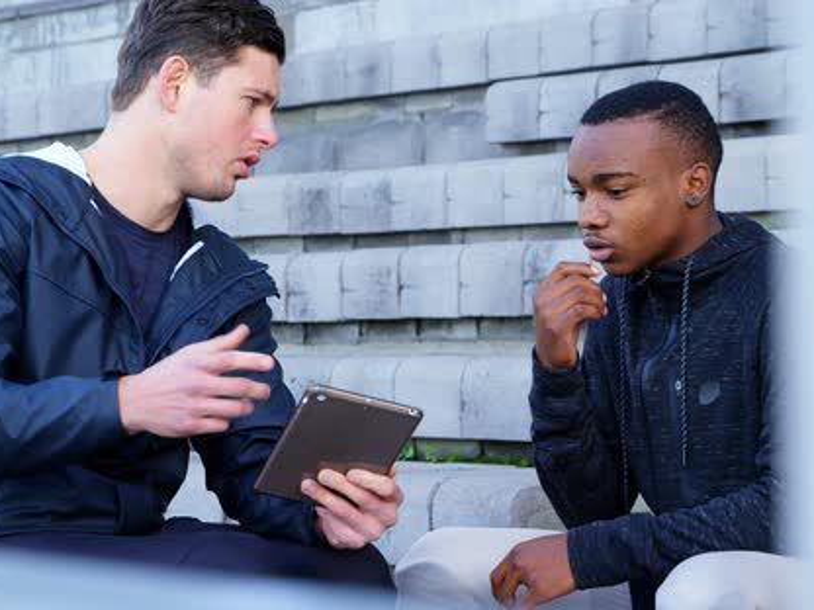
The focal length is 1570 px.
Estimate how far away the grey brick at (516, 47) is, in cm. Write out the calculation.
Endpoints: (513, 24), (513, 77)
Actual size ≈ 18.1 cm
Apparent size = 77 - 24 = 53 px
Distance = focal length × actual size / apparent size = 1570 × 18.1 / 53 = 536.2 cm
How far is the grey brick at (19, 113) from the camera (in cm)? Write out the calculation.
Endpoints: (20, 94), (20, 138)
Actual size ≈ 19.2 cm
Apparent size = 138 - 94 = 44 px
Distance = focal length × actual size / apparent size = 1570 × 19.2 / 44 = 685.1 cm
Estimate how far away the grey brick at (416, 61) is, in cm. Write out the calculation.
Endpoints: (413, 37), (413, 91)
Actual size ≈ 18.9 cm
Apparent size = 91 - 37 = 54 px
Distance = focal length × actual size / apparent size = 1570 × 18.9 / 54 = 549.5 cm
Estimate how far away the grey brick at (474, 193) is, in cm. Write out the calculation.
Endpoints: (474, 161), (474, 227)
Actual size ≈ 21.3 cm
Apparent size = 227 - 161 = 66 px
Distance = focal length × actual size / apparent size = 1570 × 21.3 / 66 = 506.7 cm
